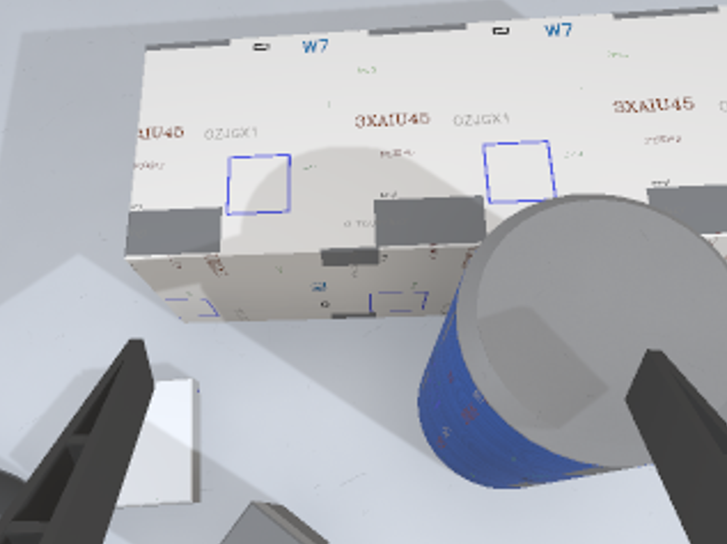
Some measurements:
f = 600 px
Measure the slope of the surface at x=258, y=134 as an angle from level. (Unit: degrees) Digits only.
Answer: 0
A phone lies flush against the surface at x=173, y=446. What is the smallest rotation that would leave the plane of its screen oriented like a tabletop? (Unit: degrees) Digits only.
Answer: 0
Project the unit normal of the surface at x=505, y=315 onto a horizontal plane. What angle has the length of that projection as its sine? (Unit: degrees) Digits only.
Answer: 0
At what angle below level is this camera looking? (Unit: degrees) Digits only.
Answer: 67
